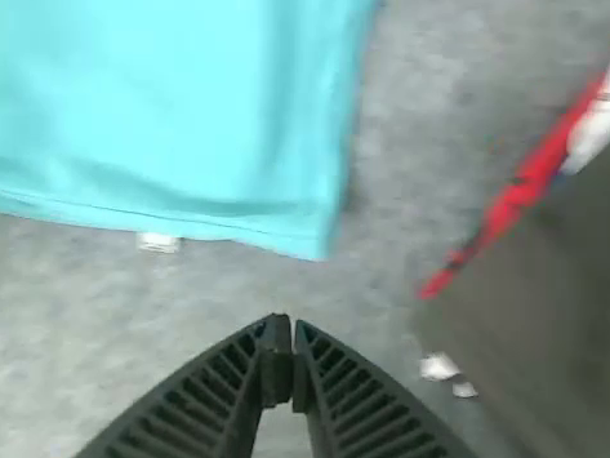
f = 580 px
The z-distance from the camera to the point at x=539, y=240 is 21.2 cm.
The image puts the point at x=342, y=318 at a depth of 26.0 cm.
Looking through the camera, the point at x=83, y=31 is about 24.8 cm away.
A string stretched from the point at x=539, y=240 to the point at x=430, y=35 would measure 9.9 cm.
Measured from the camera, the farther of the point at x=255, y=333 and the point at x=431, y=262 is the point at x=431, y=262.
